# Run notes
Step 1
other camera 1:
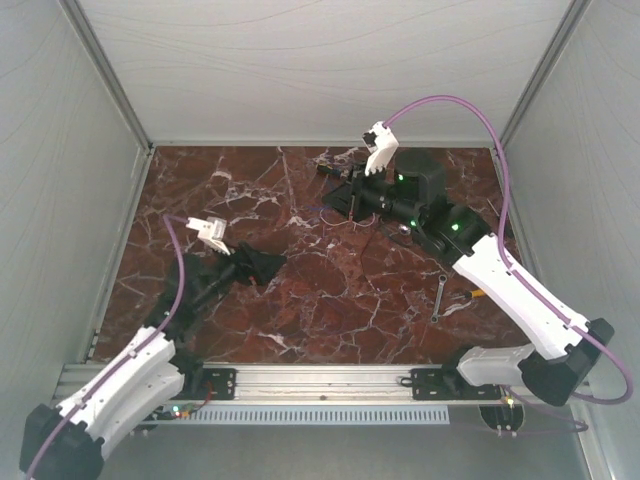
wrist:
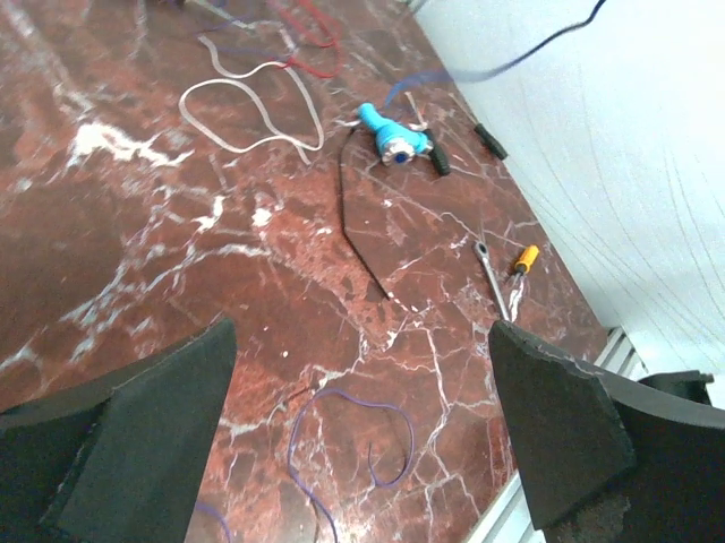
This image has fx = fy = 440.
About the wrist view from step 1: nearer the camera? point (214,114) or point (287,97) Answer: Point (214,114)
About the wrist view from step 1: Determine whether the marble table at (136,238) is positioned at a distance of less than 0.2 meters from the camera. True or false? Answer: False
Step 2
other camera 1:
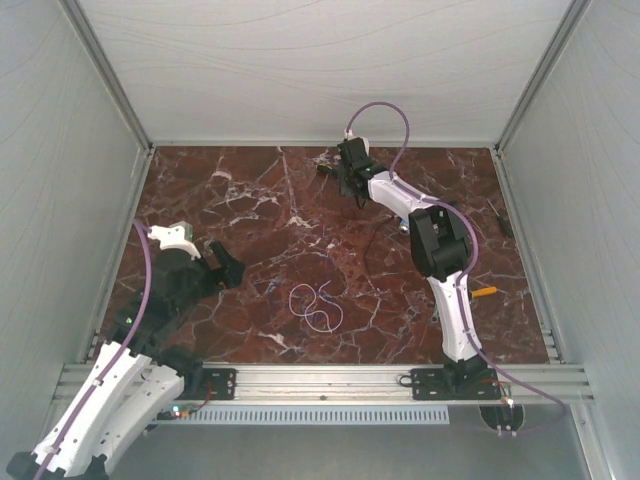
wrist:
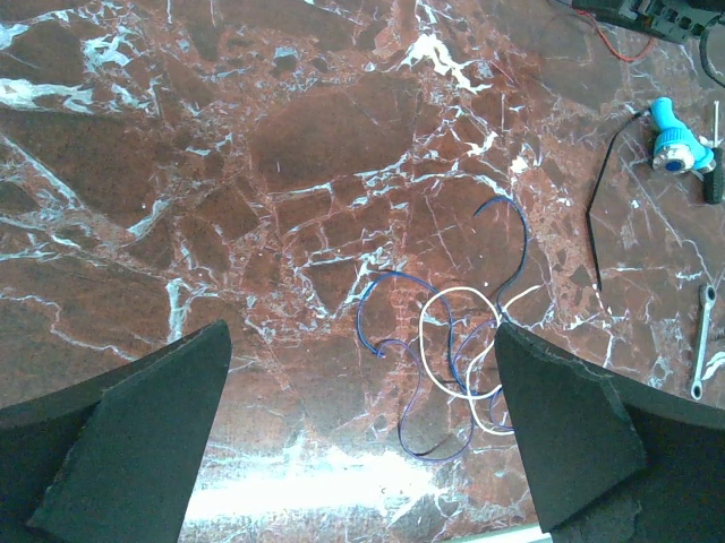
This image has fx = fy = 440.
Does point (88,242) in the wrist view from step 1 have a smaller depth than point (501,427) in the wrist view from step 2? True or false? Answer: True
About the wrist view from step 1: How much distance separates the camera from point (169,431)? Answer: 0.098 meters
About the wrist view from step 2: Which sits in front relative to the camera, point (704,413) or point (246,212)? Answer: Point (704,413)
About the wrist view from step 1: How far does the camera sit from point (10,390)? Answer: 0.230 meters
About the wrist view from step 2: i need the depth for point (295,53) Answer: 0.329 meters
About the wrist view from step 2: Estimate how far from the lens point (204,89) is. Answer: 0.298 meters
